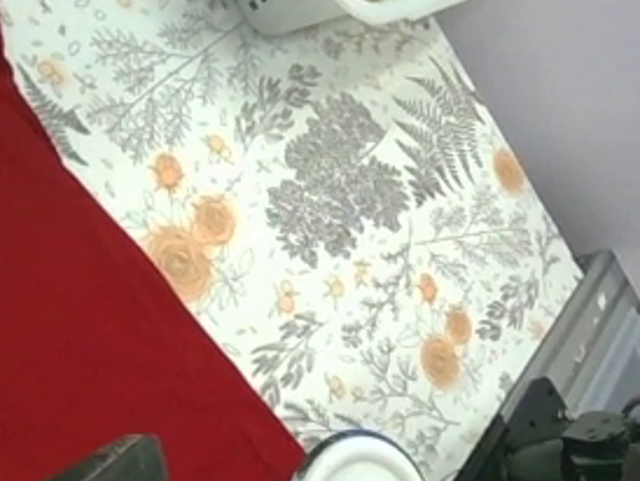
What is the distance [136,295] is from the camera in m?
0.50

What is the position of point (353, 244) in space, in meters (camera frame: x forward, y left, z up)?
(0.635, -0.024, -0.003)

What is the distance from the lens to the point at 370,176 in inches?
26.36

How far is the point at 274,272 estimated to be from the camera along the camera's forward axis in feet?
1.90

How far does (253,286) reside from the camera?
563 millimetres

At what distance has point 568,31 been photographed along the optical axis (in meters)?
0.78

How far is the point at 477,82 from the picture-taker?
0.84m

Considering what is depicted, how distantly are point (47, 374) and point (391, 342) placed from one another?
0.827ft

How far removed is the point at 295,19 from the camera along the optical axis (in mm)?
601

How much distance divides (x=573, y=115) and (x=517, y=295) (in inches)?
7.08

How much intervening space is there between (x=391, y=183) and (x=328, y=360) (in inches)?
6.33

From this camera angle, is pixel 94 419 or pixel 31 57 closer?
pixel 94 419

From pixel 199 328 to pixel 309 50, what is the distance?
0.24 meters

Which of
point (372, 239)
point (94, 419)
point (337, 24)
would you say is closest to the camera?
point (94, 419)

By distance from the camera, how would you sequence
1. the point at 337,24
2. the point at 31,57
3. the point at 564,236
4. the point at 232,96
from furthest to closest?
the point at 564,236, the point at 337,24, the point at 232,96, the point at 31,57

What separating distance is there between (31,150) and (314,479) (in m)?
0.36

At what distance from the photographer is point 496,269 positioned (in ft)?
2.42

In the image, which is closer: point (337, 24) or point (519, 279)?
point (337, 24)

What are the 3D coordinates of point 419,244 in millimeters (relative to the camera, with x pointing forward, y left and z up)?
(682, -74, -3)

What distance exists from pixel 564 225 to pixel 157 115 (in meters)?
0.46

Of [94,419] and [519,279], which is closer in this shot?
[94,419]

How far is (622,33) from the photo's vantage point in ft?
2.48

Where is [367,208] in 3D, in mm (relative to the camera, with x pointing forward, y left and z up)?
(656, -35, 21)
